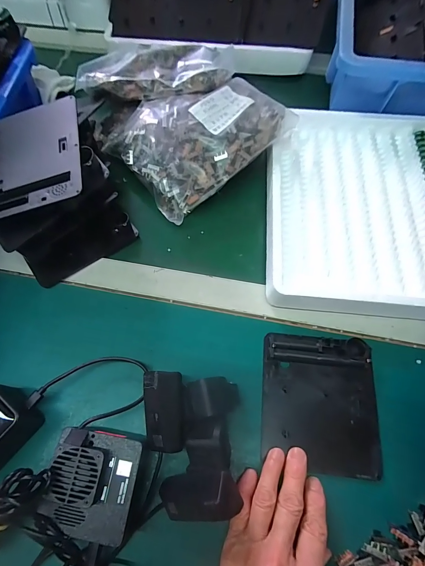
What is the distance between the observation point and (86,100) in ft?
1.376

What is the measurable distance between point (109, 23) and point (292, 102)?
323mm

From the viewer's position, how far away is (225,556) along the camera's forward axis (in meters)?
0.197

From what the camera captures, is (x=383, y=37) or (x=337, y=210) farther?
(x=383, y=37)

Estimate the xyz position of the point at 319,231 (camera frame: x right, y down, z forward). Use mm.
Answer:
(121, -54, 358)

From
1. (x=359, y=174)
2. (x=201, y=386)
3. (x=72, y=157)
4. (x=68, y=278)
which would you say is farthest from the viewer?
(x=359, y=174)

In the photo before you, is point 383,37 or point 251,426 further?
point 383,37

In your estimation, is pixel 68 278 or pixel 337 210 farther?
pixel 337 210

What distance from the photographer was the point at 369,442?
26.4 centimetres

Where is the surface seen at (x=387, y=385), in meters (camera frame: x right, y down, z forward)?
(0.177, 0.109, 0.294)

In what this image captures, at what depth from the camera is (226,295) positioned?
32.9 cm

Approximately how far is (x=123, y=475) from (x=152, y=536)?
0.078 meters

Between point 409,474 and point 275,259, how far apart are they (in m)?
0.241

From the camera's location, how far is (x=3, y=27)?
15.75 inches

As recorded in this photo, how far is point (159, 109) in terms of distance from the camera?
400mm

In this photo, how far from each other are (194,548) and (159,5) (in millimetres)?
730

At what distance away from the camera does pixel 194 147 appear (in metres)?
0.378

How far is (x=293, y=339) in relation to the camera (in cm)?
29.5

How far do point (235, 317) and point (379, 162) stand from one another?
0.288 m

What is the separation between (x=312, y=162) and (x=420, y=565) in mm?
434

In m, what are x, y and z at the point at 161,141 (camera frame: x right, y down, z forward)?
(-0.067, -0.168, 0.379)

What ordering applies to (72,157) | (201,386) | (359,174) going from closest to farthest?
(201,386) → (72,157) → (359,174)

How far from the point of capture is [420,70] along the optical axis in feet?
1.378
